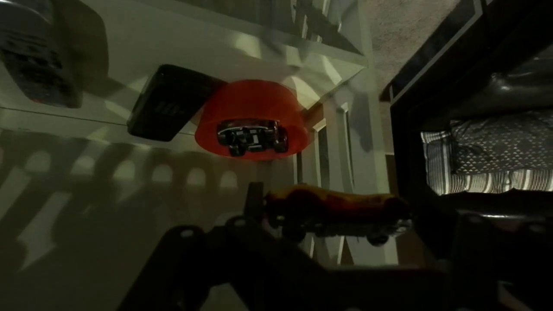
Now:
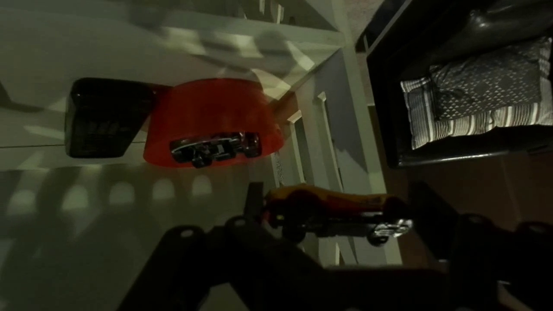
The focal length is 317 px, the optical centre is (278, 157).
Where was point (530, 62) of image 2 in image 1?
[549, 129]
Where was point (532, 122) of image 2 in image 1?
[550, 188]
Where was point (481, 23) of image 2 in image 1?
[502, 86]
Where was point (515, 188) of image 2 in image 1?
hidden
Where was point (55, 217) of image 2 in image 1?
[106, 182]
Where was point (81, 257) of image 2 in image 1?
[120, 220]
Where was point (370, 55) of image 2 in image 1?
[394, 104]
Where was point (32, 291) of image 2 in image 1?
[77, 240]
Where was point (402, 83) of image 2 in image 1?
[423, 133]
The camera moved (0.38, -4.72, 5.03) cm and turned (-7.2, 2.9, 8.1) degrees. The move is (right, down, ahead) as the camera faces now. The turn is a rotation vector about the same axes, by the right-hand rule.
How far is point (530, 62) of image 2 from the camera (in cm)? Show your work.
In image 1: (549, 129)
Lens distortion: small
Without the rotation = (549, 129) rotated by (7.2, -2.9, -8.1) degrees = (520, 54)
Disparity in x = 520 - 530 = -10 px
Pixels from centre = 520 - 278 = 242 px
Depth = (focal length * move right - pixels from centre * move ahead) / disparity = (317 * 0.38 - 242 * 5.03) / (-10) = (120.46 - 1217.26) / (-10) = -1096.8 / (-10) = 109.7 cm
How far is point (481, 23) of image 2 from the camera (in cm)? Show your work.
In image 1: (502, 86)
Lens distortion: small
Without the rotation = (502, 86) rotated by (7.2, -2.9, -8.1) degrees = (473, 15)
Disparity in x = 473 - 481 = -8 px, too small to triangulate
Depth ≈ 96.3 cm
